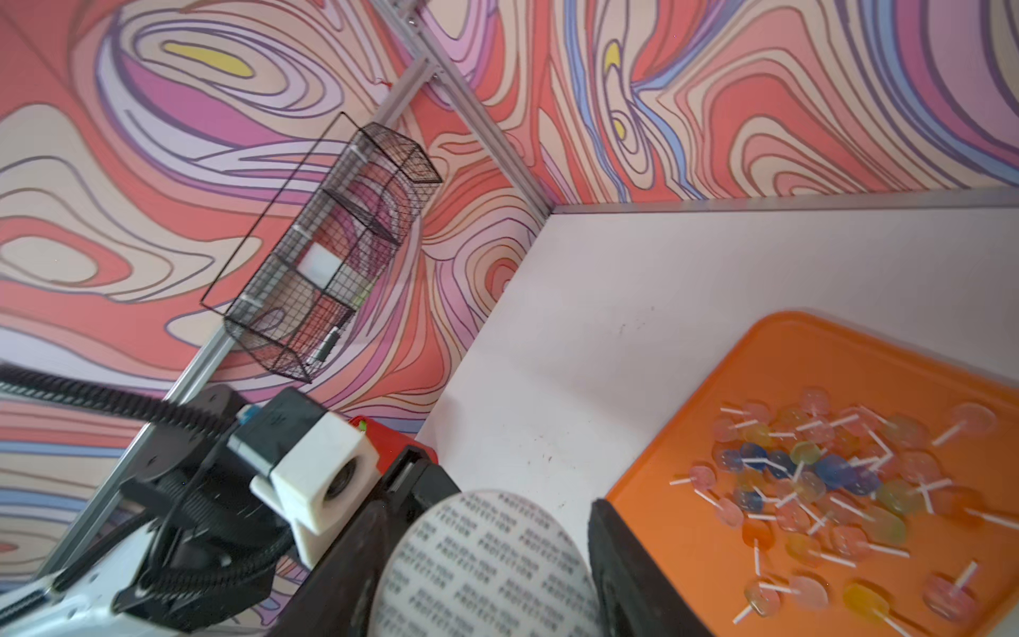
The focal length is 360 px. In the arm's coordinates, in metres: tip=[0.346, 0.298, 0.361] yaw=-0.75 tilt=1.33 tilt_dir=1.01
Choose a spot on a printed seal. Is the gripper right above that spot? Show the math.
Printed seal: at (486, 562)
Spot straight below the gripper: (494, 521)
Gap right in the image ≈ 0.009 m (measured parallel to the ground, though from here the point appears left of the landing spot)
Gap up in the image ≈ -0.013 m
Image right, in the arm's axes = (cos(yaw), sin(yaw)) = (cos(-0.75), sin(-0.75)) = (0.732, -0.682)
Image up, in the arm's axes = (-sin(yaw), cos(yaw)) = (0.682, 0.732)
Move = gap right × image right + gap up × image up = 0.009 × (0.732, -0.682) + (-0.013) × (0.682, 0.732) = (-0.002, -0.016) m
New position = tip + move = (0.346, 0.298) + (-0.002, -0.016) = (0.344, 0.282) m
Length of the move = √((-0.002)² + (-0.016)²) = 0.016 m
Lined up (within 0.02 m)? 0.016 < 0.02, so yes
